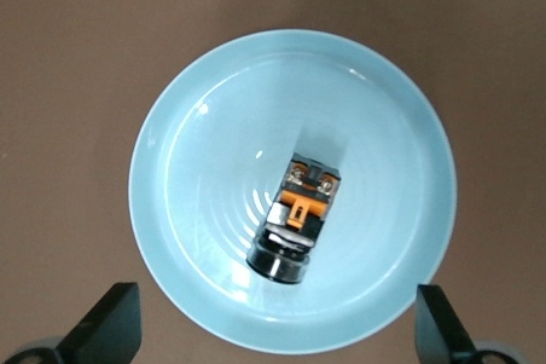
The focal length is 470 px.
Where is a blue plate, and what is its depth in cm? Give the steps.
Pixel: (268, 97)
Endpoints: (129, 192), (454, 192)
Span in pixels = 454 − 129 = 325 px
Physical span ≈ 18.5 cm
Distance = focal length × physical span ÷ span in pixels = 470 × 18.5 ÷ 325 = 26.8 cm
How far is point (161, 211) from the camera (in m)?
0.272
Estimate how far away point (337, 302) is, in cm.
28.1
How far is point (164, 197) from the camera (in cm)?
27.3
